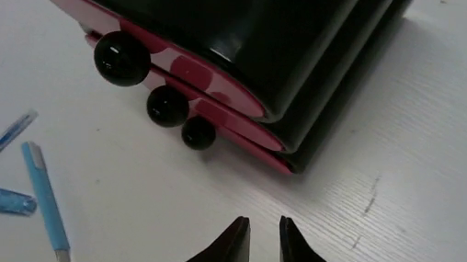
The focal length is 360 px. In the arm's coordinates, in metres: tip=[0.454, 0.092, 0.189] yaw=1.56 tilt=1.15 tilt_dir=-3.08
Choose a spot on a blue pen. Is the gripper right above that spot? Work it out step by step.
Blue pen: pixel (31, 150)
Where the gripper would land: (304, 255)
Gap right in the picture ≈ -0.286 m
Gap up in the picture ≈ 0.108 m
Picture right, in the arm's axes = (cos(yaw), sin(yaw)) = (cos(1.56), sin(1.56)) = (0.011, 1.000)
Picture up, in the arm's axes = (-sin(yaw), cos(yaw)) = (-1.000, 0.011)
Move = gap right × picture right + gap up × picture up = -0.286 × (0.011, 1.000) + 0.108 × (-1.000, 0.011) = (-0.111, -0.285) m
New position = tip + move = (0.454, 0.092) + (-0.111, -0.285) = (0.343, -0.193) m
Distance to move = √((-0.111)² + (-0.285)²) = 0.306 m
Lined up (within 0.02 m)? 0.306 ≥ 0.02, so no
